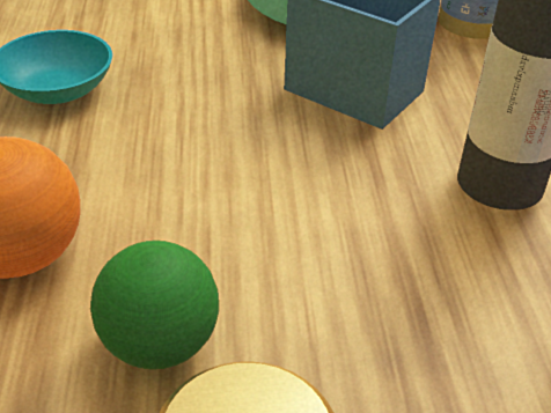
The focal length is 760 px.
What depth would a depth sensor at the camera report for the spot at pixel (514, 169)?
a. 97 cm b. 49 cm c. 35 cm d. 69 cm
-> b
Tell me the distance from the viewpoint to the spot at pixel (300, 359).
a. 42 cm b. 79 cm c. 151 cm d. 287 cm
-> a
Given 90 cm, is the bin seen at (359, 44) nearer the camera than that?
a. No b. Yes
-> b
